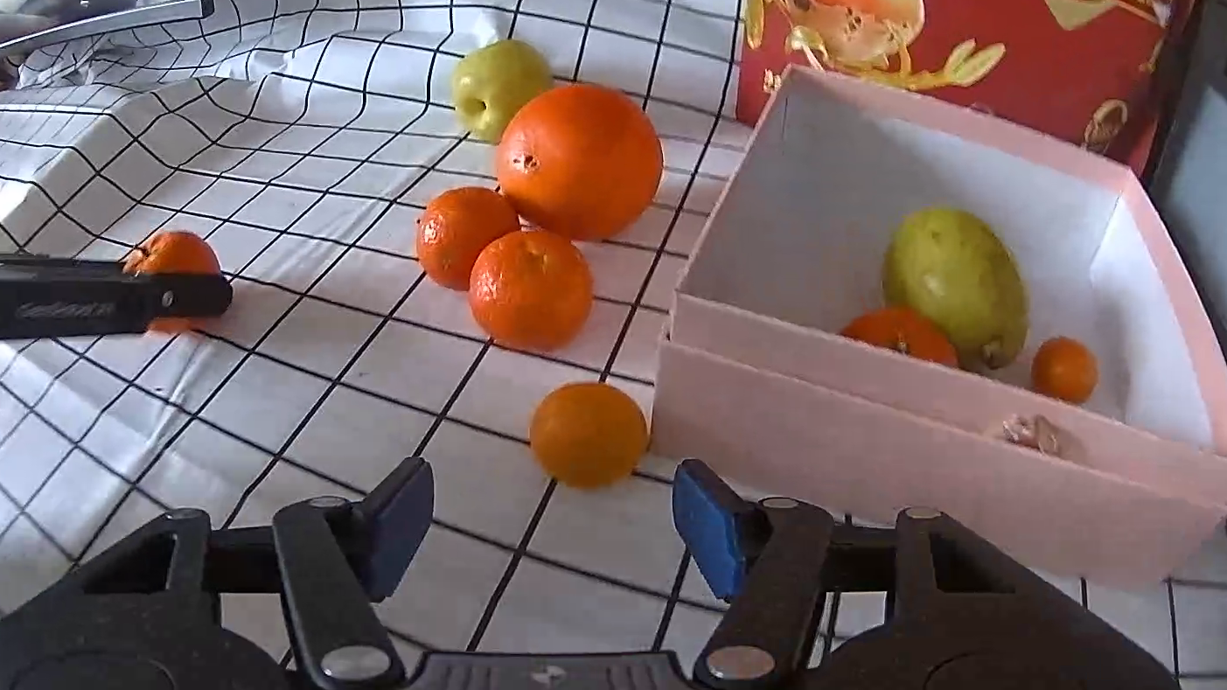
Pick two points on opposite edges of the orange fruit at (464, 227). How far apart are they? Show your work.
True size ≈ 4.3 cm
Opposite edges: (425, 273), (494, 192)
Size in pixels = √((494 − 425)² + (273 − 192)²) = 106 px
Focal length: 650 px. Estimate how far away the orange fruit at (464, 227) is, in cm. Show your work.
Depth = focal length × true size ÷ size in pixels = 650 × 4.3 ÷ 106 = 26.4 cm
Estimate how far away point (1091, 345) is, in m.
0.23
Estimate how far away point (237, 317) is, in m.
0.27
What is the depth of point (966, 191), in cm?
27.6
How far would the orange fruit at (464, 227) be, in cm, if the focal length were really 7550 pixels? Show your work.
Depth = focal length × true size ÷ size in pixels = 7550 × 4.3 ÷ 106 = 306.3 cm
